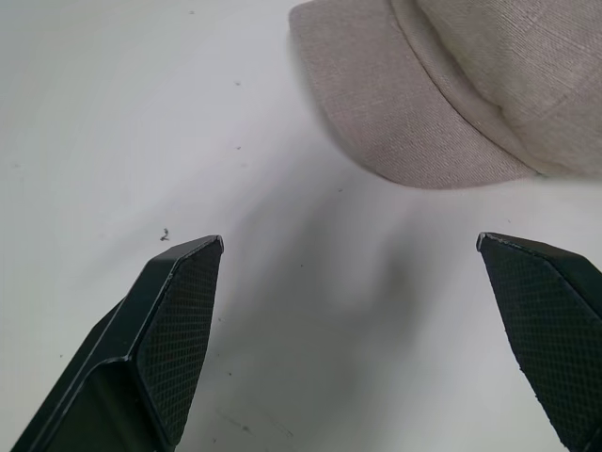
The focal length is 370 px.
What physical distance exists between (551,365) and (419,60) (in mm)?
141

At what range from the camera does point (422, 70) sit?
0.169 m

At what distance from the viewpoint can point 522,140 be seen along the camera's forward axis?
14.8cm

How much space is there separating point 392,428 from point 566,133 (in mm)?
121

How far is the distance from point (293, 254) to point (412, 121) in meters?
0.079

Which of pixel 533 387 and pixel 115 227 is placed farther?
pixel 115 227

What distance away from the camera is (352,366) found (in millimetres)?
139

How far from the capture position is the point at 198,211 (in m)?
0.158

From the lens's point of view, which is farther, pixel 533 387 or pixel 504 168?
pixel 504 168

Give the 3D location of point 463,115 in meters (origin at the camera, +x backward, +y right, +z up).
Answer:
(-0.161, 0.073, 0.048)

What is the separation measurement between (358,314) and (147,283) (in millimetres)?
97

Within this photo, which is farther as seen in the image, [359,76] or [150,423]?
[359,76]

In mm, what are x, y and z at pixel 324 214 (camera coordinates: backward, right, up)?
(-162, 12, 5)

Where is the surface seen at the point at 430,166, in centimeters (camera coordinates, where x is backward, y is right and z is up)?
(-16.2, 5.9, 2.6)

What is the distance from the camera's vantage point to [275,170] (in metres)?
0.168

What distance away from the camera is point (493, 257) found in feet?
0.316

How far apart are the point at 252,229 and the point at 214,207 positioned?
0.062ft

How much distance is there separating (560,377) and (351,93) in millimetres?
134

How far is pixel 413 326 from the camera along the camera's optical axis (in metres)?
0.145

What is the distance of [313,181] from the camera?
0.548 feet

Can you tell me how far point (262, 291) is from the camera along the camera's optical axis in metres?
0.148
